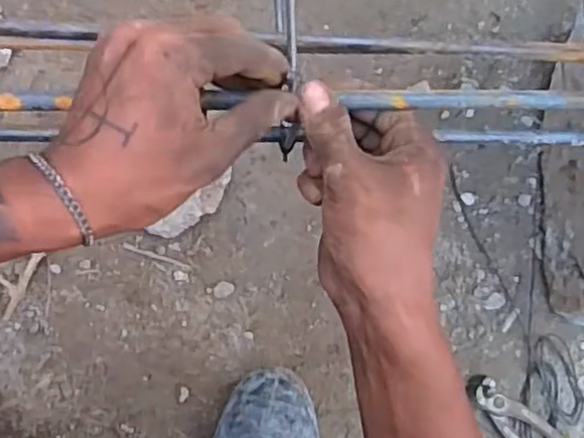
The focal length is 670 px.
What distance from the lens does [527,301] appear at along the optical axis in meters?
0.647

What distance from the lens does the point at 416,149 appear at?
0.337 m

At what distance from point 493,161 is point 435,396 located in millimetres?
379

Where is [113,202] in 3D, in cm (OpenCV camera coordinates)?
(-7.5, -0.6, 28.1)

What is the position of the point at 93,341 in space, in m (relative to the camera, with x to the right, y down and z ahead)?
(-0.180, 0.111, 0.596)

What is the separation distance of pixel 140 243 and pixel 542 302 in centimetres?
38.5

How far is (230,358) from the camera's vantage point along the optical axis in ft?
2.012

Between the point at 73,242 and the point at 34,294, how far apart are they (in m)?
0.349

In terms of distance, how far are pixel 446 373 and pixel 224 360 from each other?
31.7cm

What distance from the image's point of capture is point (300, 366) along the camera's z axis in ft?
2.041

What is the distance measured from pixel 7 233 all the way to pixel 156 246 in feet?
1.152

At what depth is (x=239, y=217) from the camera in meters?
0.621

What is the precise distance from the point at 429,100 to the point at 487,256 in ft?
1.096

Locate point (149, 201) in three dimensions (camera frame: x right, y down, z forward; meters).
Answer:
(-0.061, -0.007, 0.286)

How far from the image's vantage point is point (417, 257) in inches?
12.61

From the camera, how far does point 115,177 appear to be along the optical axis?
27.7cm

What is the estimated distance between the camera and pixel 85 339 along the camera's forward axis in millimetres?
596

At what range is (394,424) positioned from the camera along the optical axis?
34.1 cm
